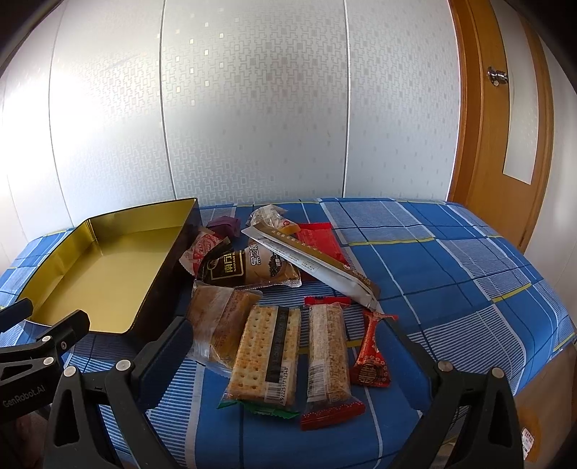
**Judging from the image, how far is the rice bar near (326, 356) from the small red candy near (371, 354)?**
About 40 mm

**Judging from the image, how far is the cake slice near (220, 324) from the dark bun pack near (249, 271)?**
About 75 mm

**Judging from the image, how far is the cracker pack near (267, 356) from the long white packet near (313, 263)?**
About 113 mm

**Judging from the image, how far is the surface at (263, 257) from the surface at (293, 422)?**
About 170 mm

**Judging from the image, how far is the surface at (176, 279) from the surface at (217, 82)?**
About 385 mm

